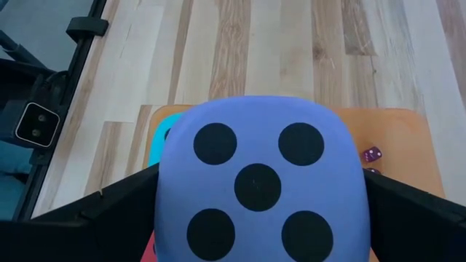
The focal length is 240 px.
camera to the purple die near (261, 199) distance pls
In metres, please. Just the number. 0.080
